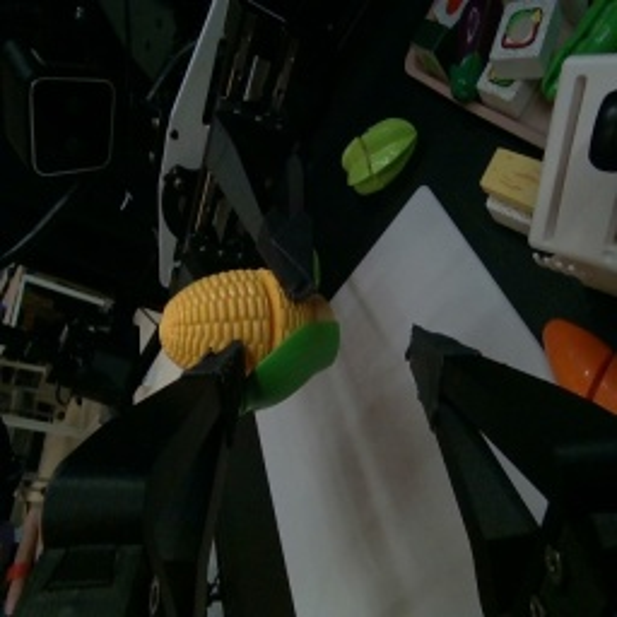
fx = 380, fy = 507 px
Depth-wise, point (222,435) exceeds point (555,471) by 5 cm.
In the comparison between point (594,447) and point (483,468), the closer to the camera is point (594,447).
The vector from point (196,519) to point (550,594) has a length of 9 cm.
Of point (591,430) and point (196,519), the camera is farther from point (196,519).
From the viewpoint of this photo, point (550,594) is 8 cm away.
